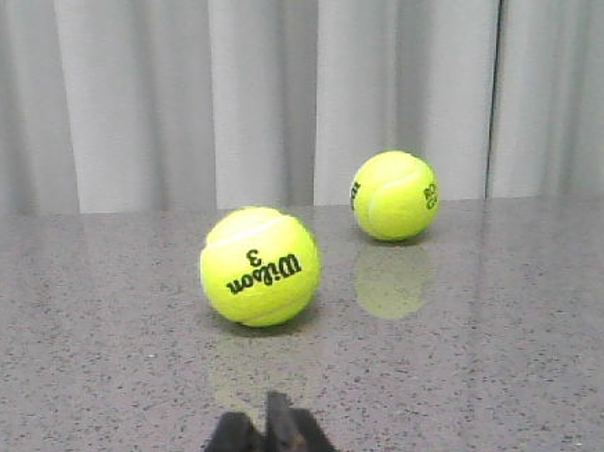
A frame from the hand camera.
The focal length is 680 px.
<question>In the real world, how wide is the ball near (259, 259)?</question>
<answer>0.068m</answer>
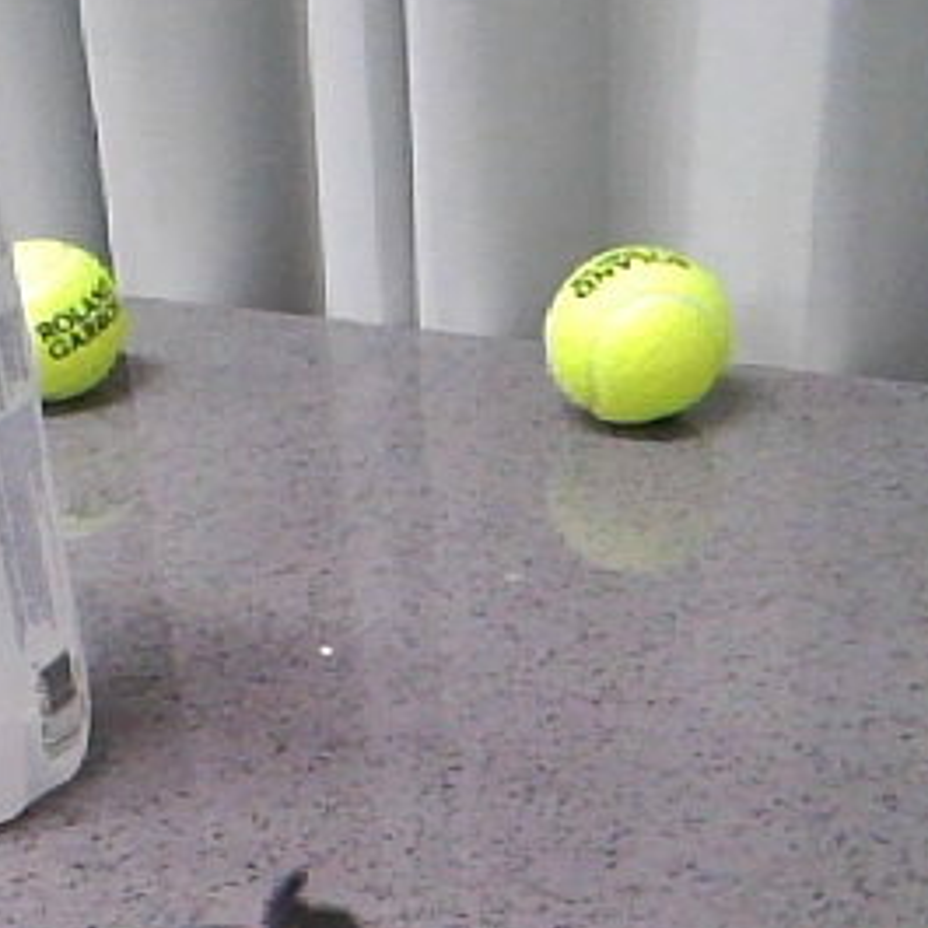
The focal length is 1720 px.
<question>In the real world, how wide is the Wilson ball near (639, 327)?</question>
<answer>0.068m</answer>
